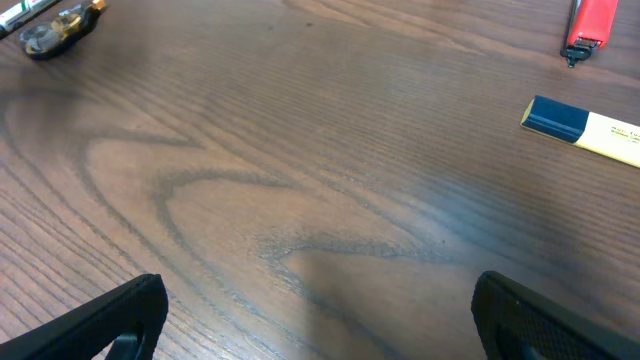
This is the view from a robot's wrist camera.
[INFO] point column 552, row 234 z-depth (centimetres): 19.0
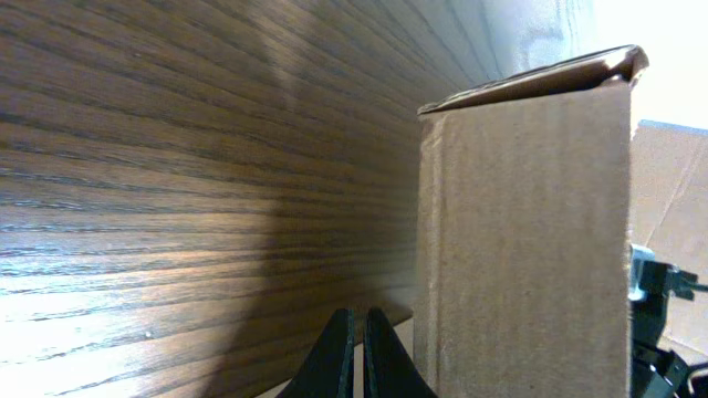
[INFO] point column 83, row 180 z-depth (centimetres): 8.3
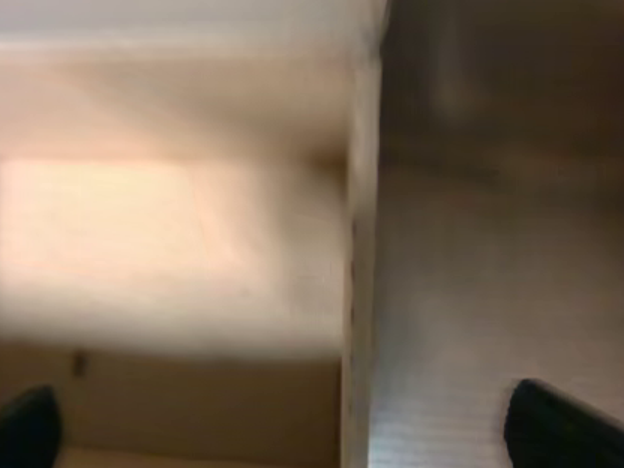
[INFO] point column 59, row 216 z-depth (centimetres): 22.4
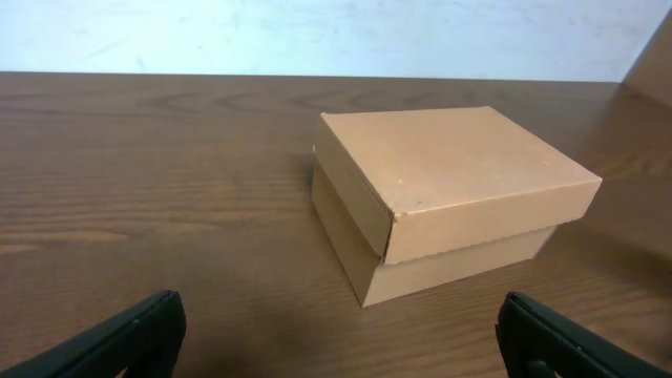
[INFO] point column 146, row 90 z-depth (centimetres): 48.7
